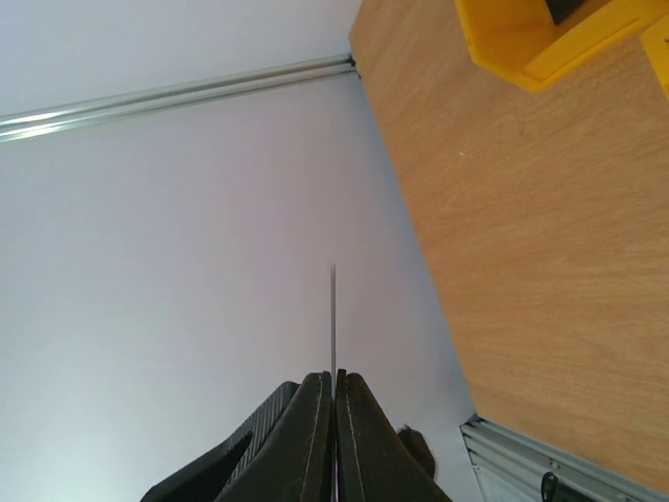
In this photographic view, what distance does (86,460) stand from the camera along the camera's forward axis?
2.046 feet

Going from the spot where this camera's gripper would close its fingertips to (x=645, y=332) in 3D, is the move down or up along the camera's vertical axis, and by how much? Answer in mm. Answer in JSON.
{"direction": "down", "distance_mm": 39}

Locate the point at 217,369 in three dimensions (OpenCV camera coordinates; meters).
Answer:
(-0.189, 0.202, 0.683)

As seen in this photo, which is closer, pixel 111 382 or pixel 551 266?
pixel 551 266

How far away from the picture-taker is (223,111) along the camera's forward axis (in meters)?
0.75

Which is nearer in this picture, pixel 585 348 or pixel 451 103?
pixel 585 348

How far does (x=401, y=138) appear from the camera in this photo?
26.33 inches

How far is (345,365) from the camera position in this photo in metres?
0.73

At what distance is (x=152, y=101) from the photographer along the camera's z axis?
71.1 cm

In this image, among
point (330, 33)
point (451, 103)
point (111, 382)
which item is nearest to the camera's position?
point (451, 103)

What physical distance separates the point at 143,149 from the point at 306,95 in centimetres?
31.4

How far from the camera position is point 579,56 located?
30.4 cm

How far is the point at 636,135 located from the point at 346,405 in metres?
0.35

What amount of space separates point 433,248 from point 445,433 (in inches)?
13.82

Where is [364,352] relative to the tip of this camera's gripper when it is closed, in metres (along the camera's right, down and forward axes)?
(0.058, 0.155, 0.644)

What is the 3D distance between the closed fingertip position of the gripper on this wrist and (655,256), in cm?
35.0

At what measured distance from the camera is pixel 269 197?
0.74 meters

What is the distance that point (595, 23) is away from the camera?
27.5cm

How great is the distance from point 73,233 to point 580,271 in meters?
0.72

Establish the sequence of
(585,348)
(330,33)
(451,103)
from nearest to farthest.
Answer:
(585,348) < (451,103) < (330,33)

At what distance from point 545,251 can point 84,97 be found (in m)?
0.72

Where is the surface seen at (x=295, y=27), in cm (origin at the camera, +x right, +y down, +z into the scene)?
(-5.9, -36.1, 67.0)

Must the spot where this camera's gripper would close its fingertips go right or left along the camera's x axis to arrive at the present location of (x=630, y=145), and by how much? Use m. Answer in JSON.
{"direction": "right", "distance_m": 0.236}

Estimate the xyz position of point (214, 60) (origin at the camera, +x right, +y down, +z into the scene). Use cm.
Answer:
(-19.5, -31.4, 68.3)

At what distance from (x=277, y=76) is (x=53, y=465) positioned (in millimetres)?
740

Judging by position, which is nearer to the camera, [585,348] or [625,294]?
[625,294]

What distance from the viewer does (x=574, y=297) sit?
0.42m
